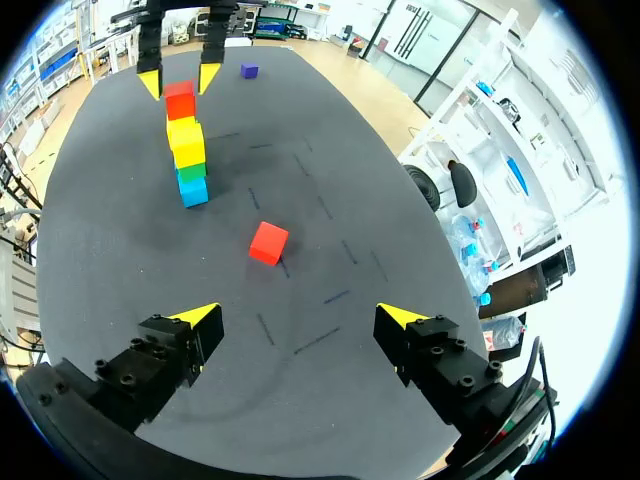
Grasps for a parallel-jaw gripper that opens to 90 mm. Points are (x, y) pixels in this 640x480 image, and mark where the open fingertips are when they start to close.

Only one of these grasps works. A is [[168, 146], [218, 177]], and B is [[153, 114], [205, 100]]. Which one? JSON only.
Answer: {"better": "B", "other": "finger_hits_object"}

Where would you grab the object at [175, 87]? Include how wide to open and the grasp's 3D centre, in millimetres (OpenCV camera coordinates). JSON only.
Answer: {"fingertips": [[149, 133], [215, 113]], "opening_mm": 71, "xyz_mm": [-123, -110, 162]}

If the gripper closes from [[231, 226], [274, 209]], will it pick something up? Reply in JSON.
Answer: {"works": false, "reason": "misses"}

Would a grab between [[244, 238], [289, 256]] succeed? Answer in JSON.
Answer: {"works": true}

